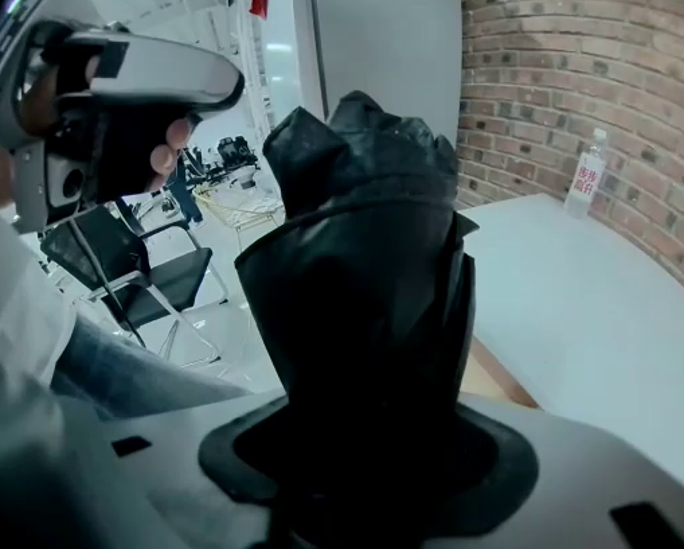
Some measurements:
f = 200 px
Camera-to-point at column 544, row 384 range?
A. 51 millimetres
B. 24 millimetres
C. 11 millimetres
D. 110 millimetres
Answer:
D
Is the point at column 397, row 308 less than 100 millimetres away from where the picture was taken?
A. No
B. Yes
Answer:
B
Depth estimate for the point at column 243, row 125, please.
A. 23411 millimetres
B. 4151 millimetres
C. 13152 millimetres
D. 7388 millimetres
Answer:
B
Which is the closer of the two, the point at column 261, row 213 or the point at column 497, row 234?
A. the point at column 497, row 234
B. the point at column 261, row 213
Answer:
A
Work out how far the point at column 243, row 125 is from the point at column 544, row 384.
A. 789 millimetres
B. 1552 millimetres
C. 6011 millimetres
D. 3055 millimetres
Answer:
C
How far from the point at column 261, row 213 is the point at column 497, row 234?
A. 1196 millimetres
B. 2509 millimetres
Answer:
A
